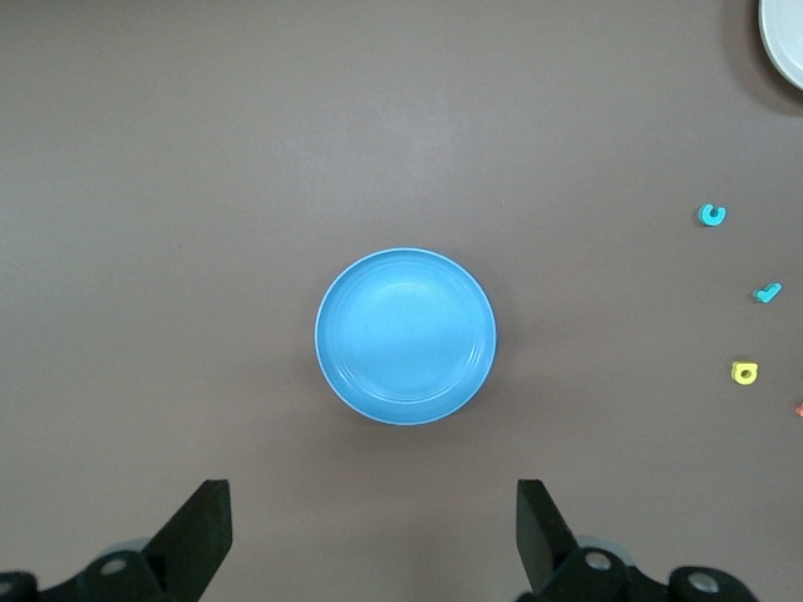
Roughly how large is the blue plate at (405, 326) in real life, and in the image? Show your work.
True span ≈ 19.6 cm
Opposite edges: (315, 336), (494, 336)
Span in the image = 494 - 315 = 179 px
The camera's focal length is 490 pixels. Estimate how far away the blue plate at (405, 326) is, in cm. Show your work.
Depth = focal length · true span / span in the image = 490 · 19.6 / 179 = 53.7 cm
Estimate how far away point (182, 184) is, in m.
0.533
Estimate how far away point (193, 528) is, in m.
0.124
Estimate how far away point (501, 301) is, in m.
0.547
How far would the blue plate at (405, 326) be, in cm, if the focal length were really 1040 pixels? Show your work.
Depth = focal length · true span / span in the image = 1040 · 19.6 / 179 = 113.9 cm
